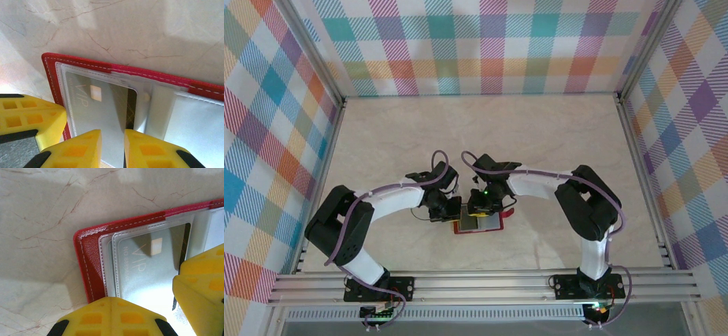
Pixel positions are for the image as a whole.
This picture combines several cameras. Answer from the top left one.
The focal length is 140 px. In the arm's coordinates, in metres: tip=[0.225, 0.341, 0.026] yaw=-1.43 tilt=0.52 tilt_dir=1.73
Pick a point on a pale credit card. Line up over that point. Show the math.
Pale credit card: pixel (101, 108)
Going straight down, the gripper lands at: (118, 127)
Offset right in the picture ~ -0.014 m
Offset up in the picture ~ 0.012 m
Picture right, in the arm's axes = (cos(yaw), sin(yaw)) = (cos(-1.43), sin(-1.43)) = (0.140, -0.990)
Picture up, in the arm's axes = (-sin(yaw), cos(yaw)) = (0.990, 0.140)
Move = offset right * picture right + offset up * picture up = -0.014 * (0.140, -0.990) + 0.012 * (0.990, 0.140) = (0.010, 0.016) m
Goal = tip + move = (0.225, 0.341) + (0.010, 0.016) = (0.235, 0.357) m
Length of the move = sqrt(0.010**2 + 0.016**2) = 0.019 m
Lined up before the move (within 0.02 m)? 0.019 < 0.02, so yes
